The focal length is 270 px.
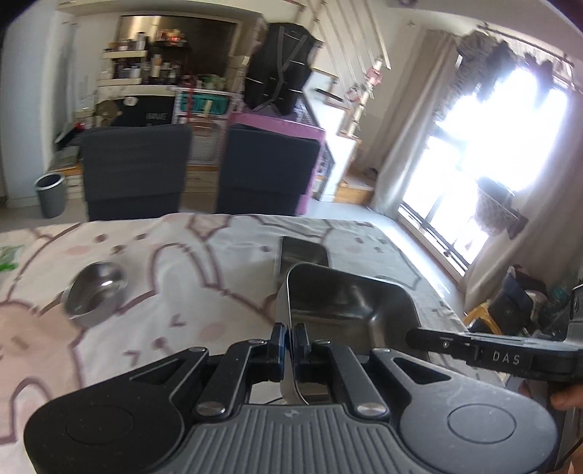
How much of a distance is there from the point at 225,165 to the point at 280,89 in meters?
1.109

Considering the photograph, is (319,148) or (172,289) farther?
(319,148)

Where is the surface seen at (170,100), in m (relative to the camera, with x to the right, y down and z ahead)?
(-0.836, -1.160, 1.505)

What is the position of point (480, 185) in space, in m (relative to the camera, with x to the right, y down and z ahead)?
(1.296, -0.550, 1.466)

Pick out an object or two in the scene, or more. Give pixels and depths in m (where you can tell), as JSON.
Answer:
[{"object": "cartoon-bear cloth", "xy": [175, 263], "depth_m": 0.467}, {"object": "grey bin", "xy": [51, 193]}, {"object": "round steel bowl", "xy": [96, 292], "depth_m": 0.350}]

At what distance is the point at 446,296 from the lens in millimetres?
2086

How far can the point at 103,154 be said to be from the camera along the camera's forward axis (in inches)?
26.14

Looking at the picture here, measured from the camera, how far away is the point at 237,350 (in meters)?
0.093

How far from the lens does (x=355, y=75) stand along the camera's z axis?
1.817 meters

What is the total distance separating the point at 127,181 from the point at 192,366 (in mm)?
928

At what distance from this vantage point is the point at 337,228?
730mm

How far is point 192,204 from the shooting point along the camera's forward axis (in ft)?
6.400

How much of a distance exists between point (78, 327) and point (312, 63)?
6.859 ft

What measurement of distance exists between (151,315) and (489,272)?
7.741 ft

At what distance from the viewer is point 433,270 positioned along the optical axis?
92.03 inches

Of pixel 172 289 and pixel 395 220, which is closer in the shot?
pixel 172 289

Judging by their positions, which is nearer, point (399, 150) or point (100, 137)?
point (100, 137)

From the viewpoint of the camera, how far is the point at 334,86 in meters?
1.832
